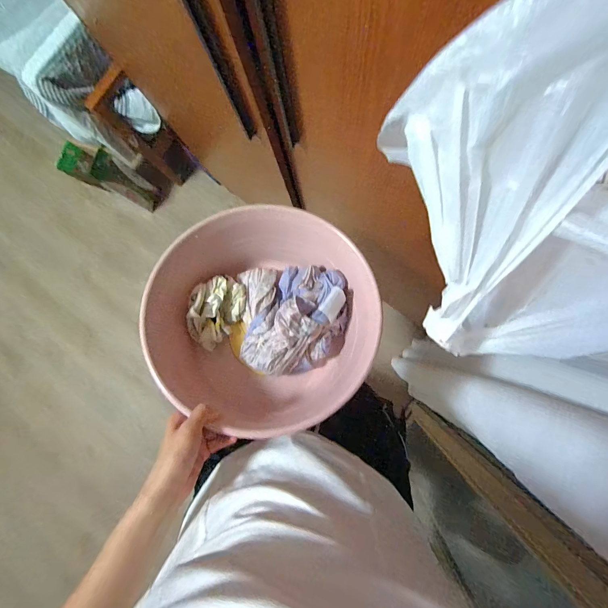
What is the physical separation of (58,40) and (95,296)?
4.209 feet

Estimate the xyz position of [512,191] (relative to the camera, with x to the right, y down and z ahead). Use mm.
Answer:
(57, -31, 88)

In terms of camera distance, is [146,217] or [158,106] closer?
[158,106]

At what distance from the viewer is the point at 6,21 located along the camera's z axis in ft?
4.130

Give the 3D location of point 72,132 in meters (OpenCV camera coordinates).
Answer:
(-0.787, -0.582, 1.092)

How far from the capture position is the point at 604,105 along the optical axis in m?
0.073

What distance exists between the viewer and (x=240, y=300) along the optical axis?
1.854 feet

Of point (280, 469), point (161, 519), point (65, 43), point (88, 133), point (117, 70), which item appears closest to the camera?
point (161, 519)

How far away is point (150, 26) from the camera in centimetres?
99.8

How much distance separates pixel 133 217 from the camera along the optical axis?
5.215 feet

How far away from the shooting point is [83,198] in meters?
1.600

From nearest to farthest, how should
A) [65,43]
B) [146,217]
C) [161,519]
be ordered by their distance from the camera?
[161,519], [65,43], [146,217]

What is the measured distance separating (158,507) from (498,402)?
0.608 meters

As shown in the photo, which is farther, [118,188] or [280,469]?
[118,188]

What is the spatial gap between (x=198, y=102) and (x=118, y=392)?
1788 mm

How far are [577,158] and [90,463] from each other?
2.631 m

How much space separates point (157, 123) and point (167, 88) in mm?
149

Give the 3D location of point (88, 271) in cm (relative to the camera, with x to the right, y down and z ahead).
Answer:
(-117.7, -17.9, 175.4)

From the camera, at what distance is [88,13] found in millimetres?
856

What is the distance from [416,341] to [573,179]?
1.358 metres

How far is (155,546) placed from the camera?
352mm

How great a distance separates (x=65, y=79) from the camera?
91.5cm
